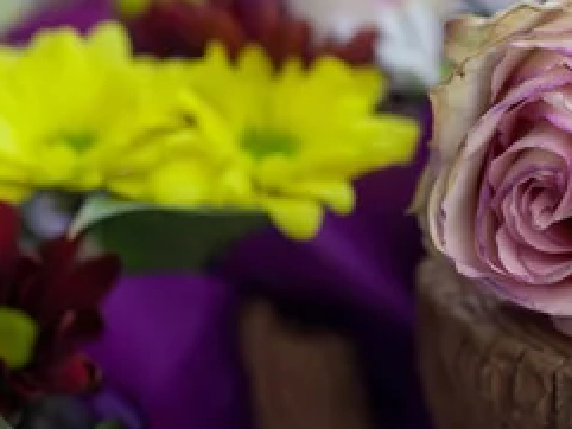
- the yellow chrysanthemum at pixel (x=278, y=138) z-depth: 18 inches.
- depth of the point at (x=107, y=77): 18 inches.
- the point at (x=539, y=373) z-depth: 15 inches.
- distance from camera to the point at (x=335, y=98): 18 inches.
- the point at (x=131, y=344) z distance from camera: 17 inches.
